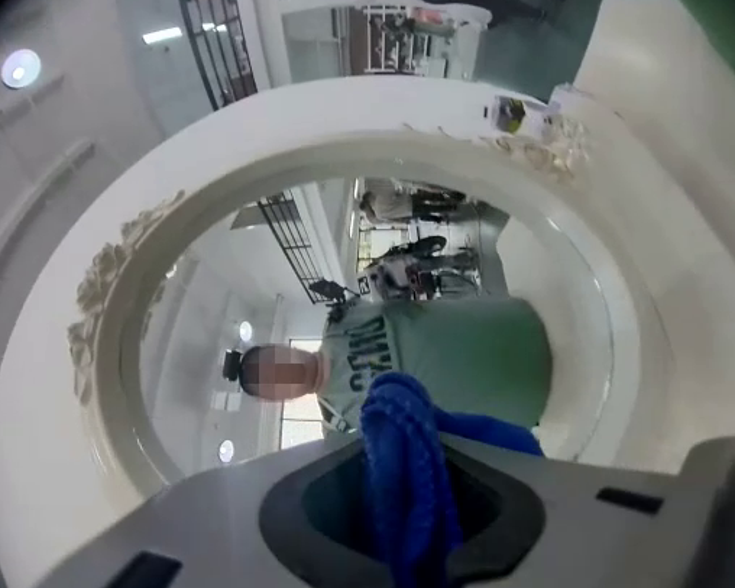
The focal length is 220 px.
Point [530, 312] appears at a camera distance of 50.5cm.
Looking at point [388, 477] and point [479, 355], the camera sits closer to point [388, 477].
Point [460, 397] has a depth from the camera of 47.6cm.
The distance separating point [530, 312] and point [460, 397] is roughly 30.5cm.
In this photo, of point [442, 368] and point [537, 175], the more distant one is point [442, 368].
